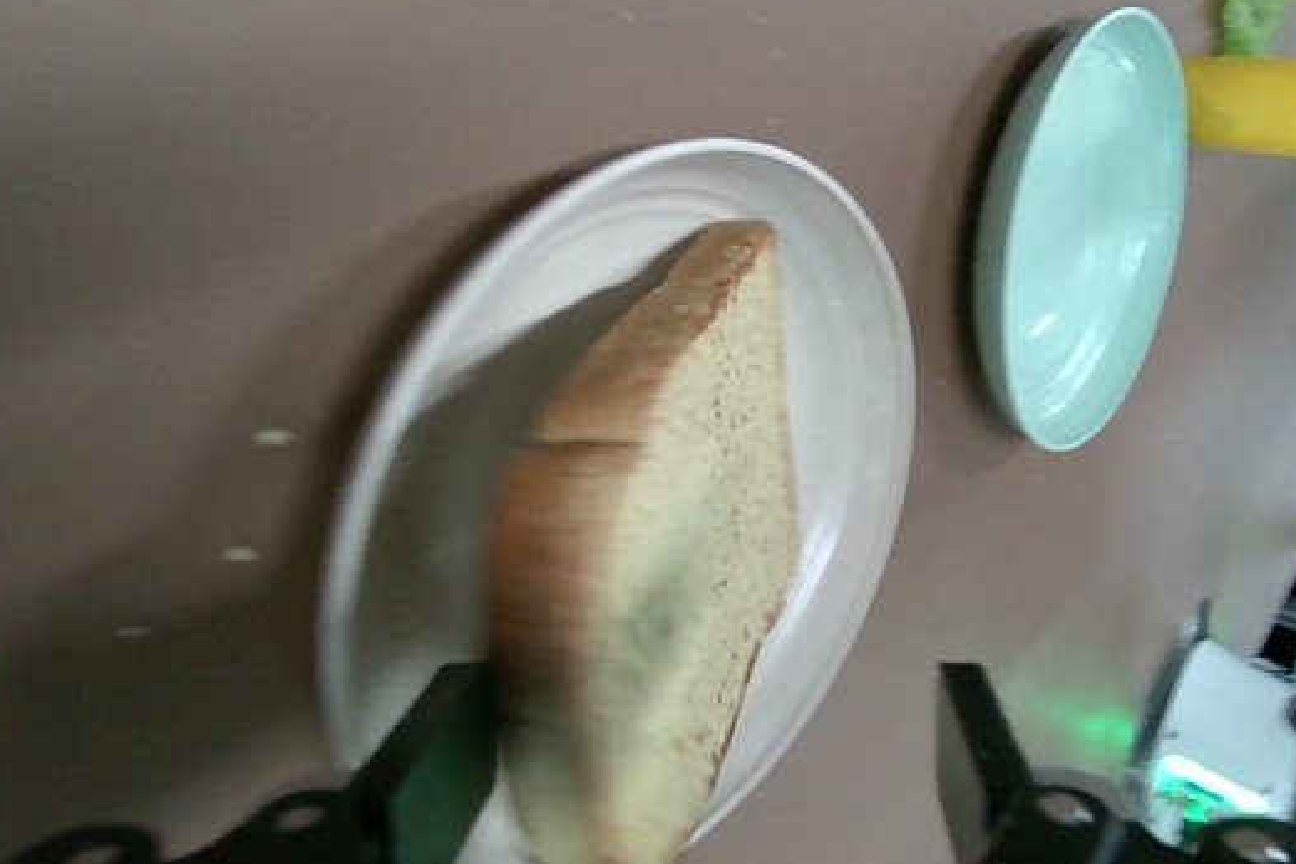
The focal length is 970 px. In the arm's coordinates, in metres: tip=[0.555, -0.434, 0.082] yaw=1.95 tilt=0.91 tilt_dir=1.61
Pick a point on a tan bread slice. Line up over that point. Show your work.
Tan bread slice: at (644, 599)
Going straight down, the gripper lands at: (624, 646)
Error right in the image ≈ 0.008 m
Error up in the image ≈ 0.004 m
Image right, in the arm's axes = (cos(yaw), sin(yaw)) = (cos(1.95), sin(1.95)) = (-0.370, 0.929)
Image up, in the arm's axes = (-sin(yaw), cos(yaw)) = (-0.929, -0.370)
Move = error right × image right + error up × image up = 0.008 × (-0.370, 0.929) + 0.004 × (-0.929, -0.370) = (-0.007, 0.006) m
Goal = tip + move = (0.555, -0.434) + (-0.007, 0.006) = (0.548, -0.428) m
Distance to move = √((-0.007)² + 0.006²) = 0.009 m
Already lined up (within 0.02 m)? 0.009 < 0.02, so yes
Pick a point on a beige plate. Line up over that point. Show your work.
Beige plate: at (850, 314)
Going straight down, the gripper lands at: (624, 646)
Error right in the image ≈ 0.146 m
Error up in the image ≈ 0.014 m
Image right, in the arm's axes = (cos(yaw), sin(yaw)) = (cos(1.95), sin(1.95)) = (-0.370, 0.929)
Image up, in the arm's axes = (-sin(yaw), cos(yaw)) = (-0.929, -0.370)
Move = error right × image right + error up × image up = 0.146 × (-0.370, 0.929) + 0.014 × (-0.929, -0.370) = (-0.067, 0.130) m
Goal = tip + move = (0.555, -0.434) + (-0.067, 0.130) = (0.488, -0.304) m
Distance to move = √((-0.067)² + 0.130²) = 0.146 m
Already lined up (within 0.02 m)? 0.146 ≥ 0.02, so no
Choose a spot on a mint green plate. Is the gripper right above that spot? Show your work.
Mint green plate: at (1088, 229)
Going straight down, the gripper lands at: (624, 646)
Error right in the image ≈ 0.358 m
Error up in the image ≈ -0.002 m
Image right, in the arm's axes = (cos(yaw), sin(yaw)) = (cos(1.95), sin(1.95)) = (-0.370, 0.929)
Image up, in the arm's axes = (-sin(yaw), cos(yaw)) = (-0.929, -0.370)
Move = error right × image right + error up × image up = 0.358 × (-0.370, 0.929) + (-0.002) × (-0.929, -0.370) = (-0.131, 0.333) m
Goal = tip + move = (0.555, -0.434) + (-0.131, 0.333) = (0.424, -0.101) m
Distance to move = √((-0.131)² + 0.333²) = 0.358 m
Lined up (within 0.02 m)? 0.358 ≥ 0.02, so no
